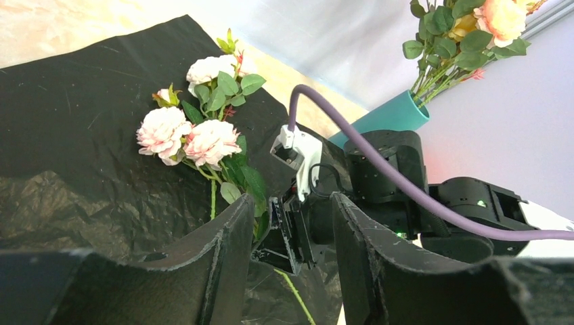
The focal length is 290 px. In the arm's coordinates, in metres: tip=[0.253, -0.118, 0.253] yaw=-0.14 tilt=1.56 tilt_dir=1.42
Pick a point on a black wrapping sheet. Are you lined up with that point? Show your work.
Black wrapping sheet: pixel (92, 196)
Spot straight below the gripper: (135, 297)
Error right in the image ≈ -0.075 m
Error up in the image ≈ 0.086 m
Image right, in the arm's axes = (cos(yaw), sin(yaw)) = (cos(-0.14), sin(-0.14)) = (0.990, -0.140)
Image up, in the arm's axes = (-sin(yaw), cos(yaw)) = (0.140, 0.990)
Move = error right × image right + error up × image up = -0.075 × (0.990, -0.140) + 0.086 × (0.140, 0.990) = (-0.062, 0.096) m
New position = tip + move = (0.253, -0.118) + (-0.062, 0.096) = (0.191, -0.022) m
Length of the move = √((-0.062)² + 0.096²) = 0.114 m
Lined up (within 0.02 m)? 0.114 ≥ 0.02, so no
